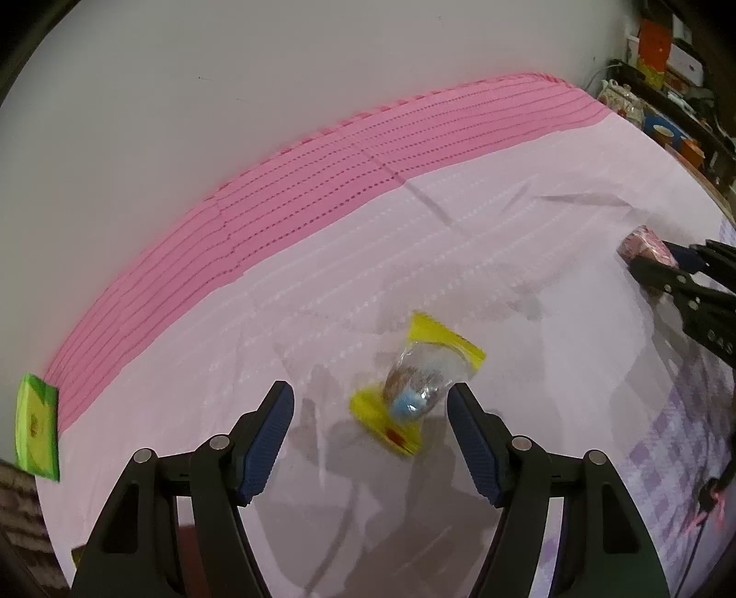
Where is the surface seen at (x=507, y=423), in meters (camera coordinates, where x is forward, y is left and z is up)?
(0.119, -0.068, -0.055)

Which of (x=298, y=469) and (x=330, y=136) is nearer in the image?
(x=298, y=469)

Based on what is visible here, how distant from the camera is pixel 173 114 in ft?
0.56

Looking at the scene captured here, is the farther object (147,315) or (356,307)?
(147,315)

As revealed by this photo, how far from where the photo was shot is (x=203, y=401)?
0.511 feet

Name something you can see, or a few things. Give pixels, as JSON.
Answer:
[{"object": "green packet", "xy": [36, 428]}, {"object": "teapot", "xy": [619, 94]}]

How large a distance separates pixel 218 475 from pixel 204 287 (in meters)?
0.18

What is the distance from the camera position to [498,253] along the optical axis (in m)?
0.17

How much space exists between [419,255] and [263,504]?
17.6cm

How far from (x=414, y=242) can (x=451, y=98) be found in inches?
9.80

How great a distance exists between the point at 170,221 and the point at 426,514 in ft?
1.15

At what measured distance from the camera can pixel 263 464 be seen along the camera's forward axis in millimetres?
75

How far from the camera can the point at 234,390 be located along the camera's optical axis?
0.512 feet

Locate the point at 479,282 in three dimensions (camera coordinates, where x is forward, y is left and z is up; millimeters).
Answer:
(158, -65, 17)

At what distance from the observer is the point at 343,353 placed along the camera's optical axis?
0.15 meters

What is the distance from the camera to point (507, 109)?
258 millimetres

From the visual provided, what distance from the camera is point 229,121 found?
0.698ft

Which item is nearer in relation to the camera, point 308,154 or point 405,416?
point 405,416
